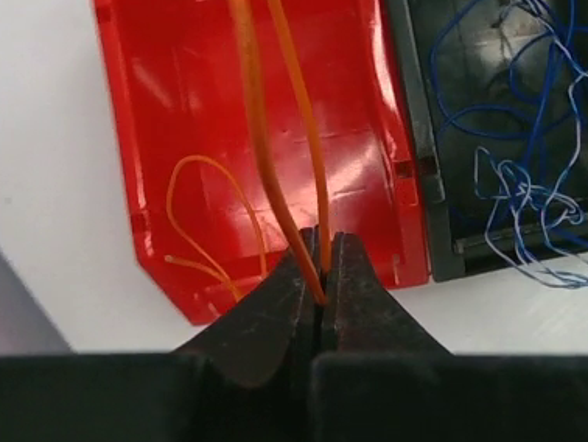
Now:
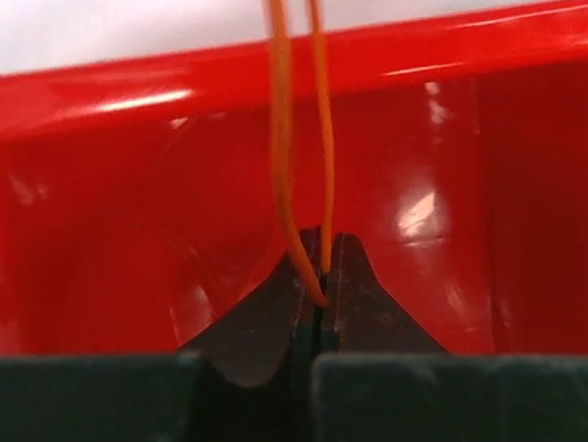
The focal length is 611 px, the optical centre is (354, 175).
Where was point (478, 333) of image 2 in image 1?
[356, 124]
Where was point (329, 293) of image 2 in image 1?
on the gripper
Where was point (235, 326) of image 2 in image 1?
on the gripper
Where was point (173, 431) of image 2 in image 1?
on the gripper
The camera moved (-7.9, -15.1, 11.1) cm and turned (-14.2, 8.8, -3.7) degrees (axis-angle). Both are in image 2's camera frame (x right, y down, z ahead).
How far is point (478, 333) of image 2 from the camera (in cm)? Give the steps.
In image 1: (356, 124)
Lens distortion: small
With the camera's turn undone = (356, 124) rotated by (14.2, -8.8, 3.7) degrees = (267, -40)
Disparity in y = -40 - 333 = -373 px
Pixels from centre = -40 - 175 = -215 px
Depth = (focal length · move down - pixels from centre · move ahead) / disparity = (611 · (-15.1) - (-215) · 11.1) / (-373) = (-9226.1 - (-2386.5)) / (-373) = -6839.6 / (-373) = 18.3 cm
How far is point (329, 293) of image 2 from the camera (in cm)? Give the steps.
In image 1: it moves with the camera, so can't triangulate
Estimated depth ≈ 10.0 cm
